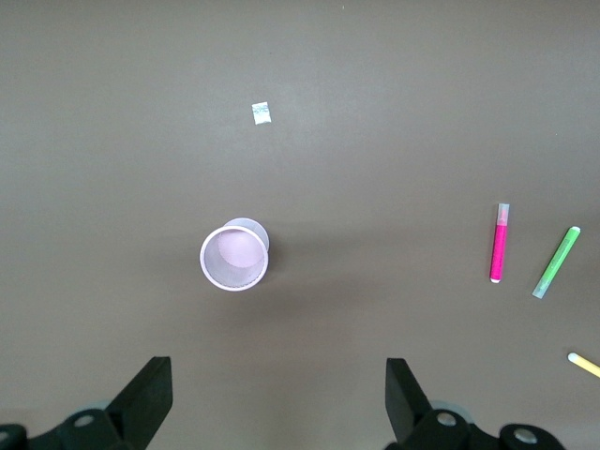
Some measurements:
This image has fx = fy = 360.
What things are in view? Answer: A pale cup, a small pale scrap, pink, green and yellow markers, and two black gripper fingers are on or above a grey surface.
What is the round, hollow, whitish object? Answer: A plastic cup
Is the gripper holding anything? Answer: No, there is nothing between the gripper's fingers.
Distance of the small pale scrap at x=262, y=112 from the lens? Answer: 54.8 cm.
Find the distance between the surface at x=28, y=314 and the camera. Answer: 59.1 cm.
